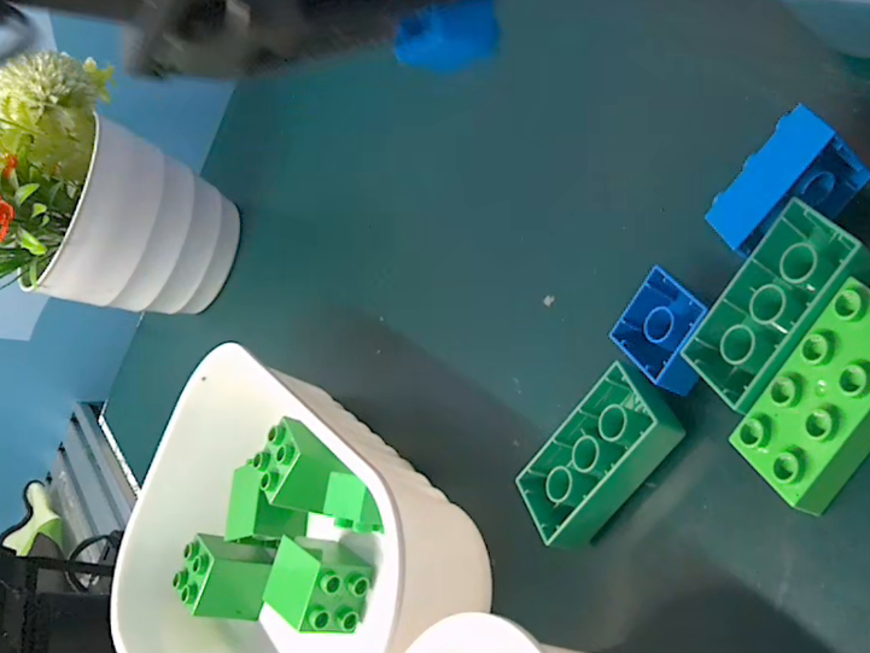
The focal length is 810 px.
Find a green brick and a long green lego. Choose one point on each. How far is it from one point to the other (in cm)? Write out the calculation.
Green brick: pixel (842, 386), depth ≈ 24.5 cm
Long green lego: pixel (810, 256), depth ≈ 26.8 cm
Gap in the image plane ≈ 3.9 cm
Depth gap = 26.8 − 24.5 = 2.3 cm
Distance = √(gap in the image plane² + depth gap²) = √(3.9² + 2.3²) = 4.5 cm
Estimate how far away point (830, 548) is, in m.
0.255
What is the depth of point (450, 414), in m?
0.396
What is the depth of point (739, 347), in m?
0.279
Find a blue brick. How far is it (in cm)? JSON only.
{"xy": [803, 165], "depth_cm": 26.4}
